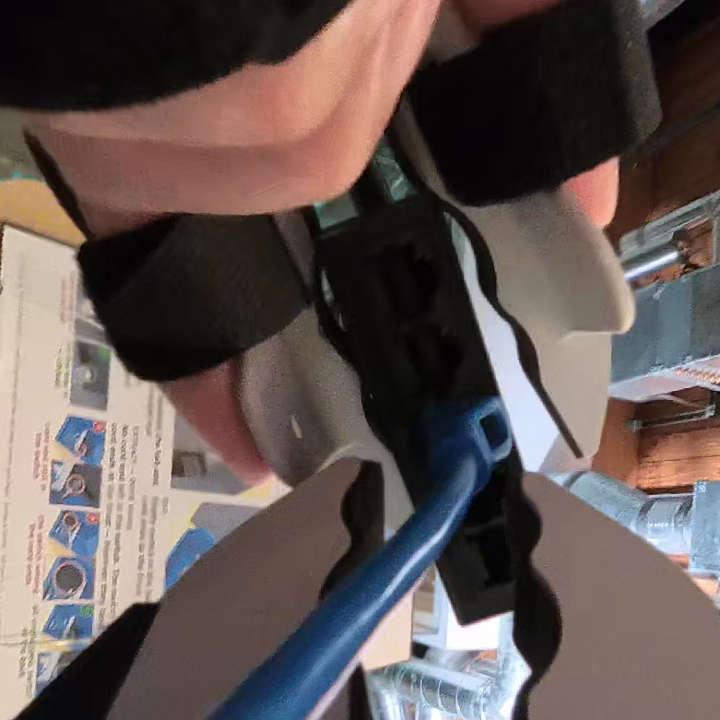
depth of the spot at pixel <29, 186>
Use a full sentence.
The estimated depth of the spot at pixel <29, 186> from the camera is 49.8 cm.

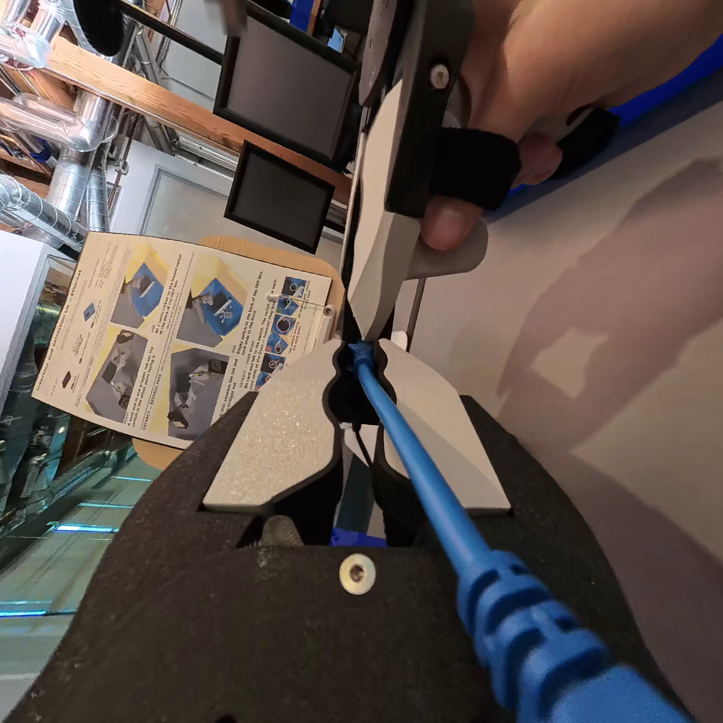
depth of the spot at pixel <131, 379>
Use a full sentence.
The estimated depth of the spot at pixel <131, 379> from the camera is 43.0 cm.

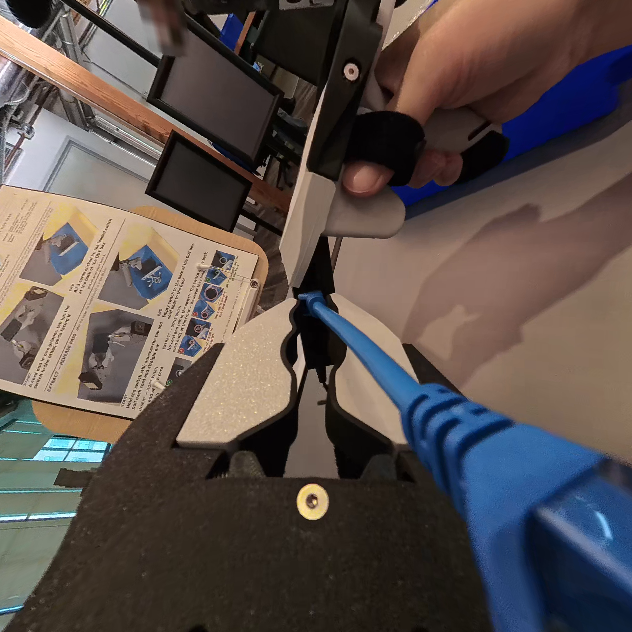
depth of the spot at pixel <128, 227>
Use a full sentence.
The estimated depth of the spot at pixel <128, 227> from the camera is 39.9 cm.

